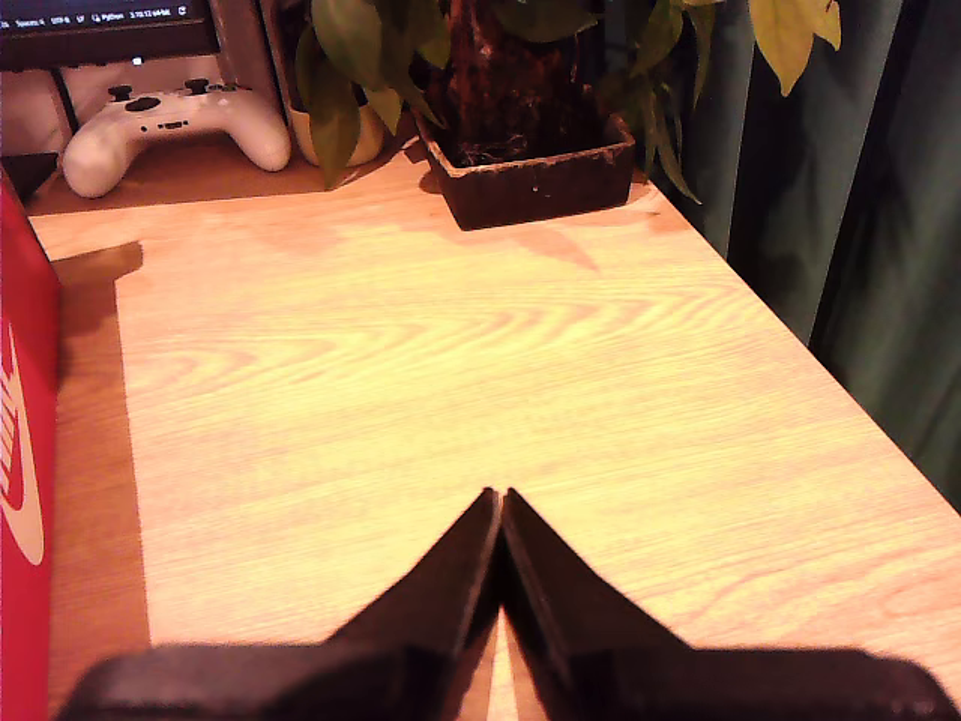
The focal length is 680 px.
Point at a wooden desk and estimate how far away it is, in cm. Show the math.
Pixel: (452, 377)
Edges: (58, 425), (871, 421)
Apparent size = √((871 - 58)² + (425 - 421)²) = 813 px
Actual size ≈ 35.8 cm
Distance from the camera = focal length × actual size / apparent size = 680 × 35.8 / 813 = 29.9 cm
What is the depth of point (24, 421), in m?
0.266
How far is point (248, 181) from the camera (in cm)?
50.7
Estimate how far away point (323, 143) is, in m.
0.474
